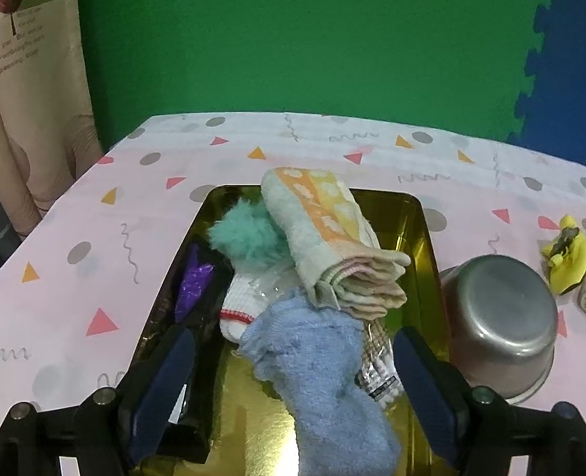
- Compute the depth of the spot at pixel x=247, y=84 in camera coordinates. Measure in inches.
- about 18.8 inches
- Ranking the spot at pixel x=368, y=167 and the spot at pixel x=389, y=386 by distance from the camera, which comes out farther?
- the spot at pixel x=368, y=167
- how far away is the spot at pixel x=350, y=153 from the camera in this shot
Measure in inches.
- about 15.5 inches
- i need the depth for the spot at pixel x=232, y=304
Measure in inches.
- about 8.3 inches
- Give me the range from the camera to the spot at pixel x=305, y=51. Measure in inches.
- about 16.6 inches
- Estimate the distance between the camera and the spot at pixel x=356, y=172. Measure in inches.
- about 14.3 inches
